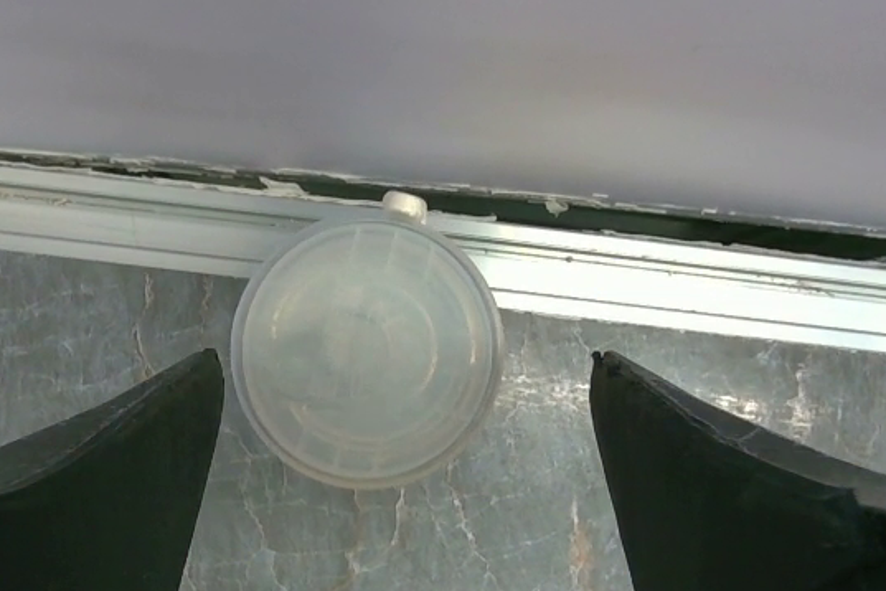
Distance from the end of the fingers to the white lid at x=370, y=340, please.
Distance from the claw tips to the white lid at x=370, y=340 is estimated at 0.5 in.
